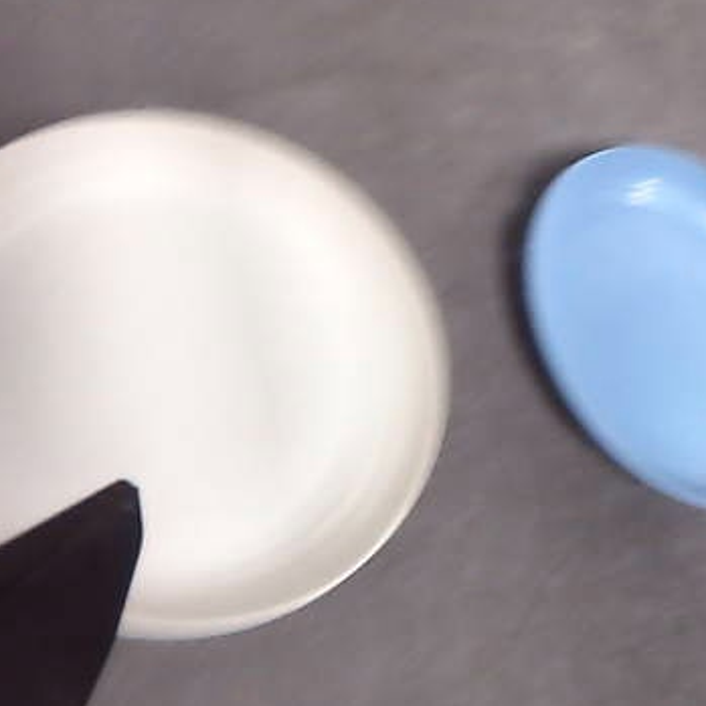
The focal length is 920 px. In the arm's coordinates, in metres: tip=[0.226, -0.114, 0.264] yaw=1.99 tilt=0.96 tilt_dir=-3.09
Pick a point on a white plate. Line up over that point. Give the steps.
White plate: at (156, 300)
Spot straight below the gripper: (161, 687)
Offset right in the image ≈ -0.026 m
Offset up in the image ≈ 0.141 m
Image right, in the arm's axes = (cos(yaw), sin(yaw)) = (cos(1.99), sin(1.99)) = (-0.407, 0.913)
Image up, in the arm's axes = (-sin(yaw), cos(yaw)) = (-0.913, -0.407)
Move = offset right · image right + offset up · image up = -0.026 · (-0.407, 0.913) + 0.141 · (-0.913, -0.407) = (-0.118, -0.081) m
New position = tip + move = (0.226, -0.114) + (-0.118, -0.081) = (0.108, -0.195) m
Distance to move = √((-0.118)² + (-0.081)²) = 0.143 m
Lined up before the move (within 0.02 m)? 0.143 ≥ 0.02, so no
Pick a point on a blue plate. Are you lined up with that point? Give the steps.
Blue plate: at (686, 334)
Spot straight below the gripper: (161, 687)
Offset right in the image ≈ 0.241 m
Offset up in the image ≈ 0.180 m
Image right, in the arm's axes = (cos(yaw), sin(yaw)) = (cos(1.99), sin(1.99)) = (-0.407, 0.913)
Image up, in the arm's axes = (-sin(yaw), cos(yaw)) = (-0.913, -0.407)
Move = offset right · image right + offset up · image up = 0.241 · (-0.407, 0.913) + 0.180 · (-0.913, -0.407) = (-0.262, 0.147) m
New position = tip + move = (0.226, -0.114) + (-0.262, 0.147) = (-0.036, 0.033) m
Distance to move = √((-0.262)² + 0.147²) = 0.300 m
Lined up (within 0.02 m)? 0.300 ≥ 0.02, so no
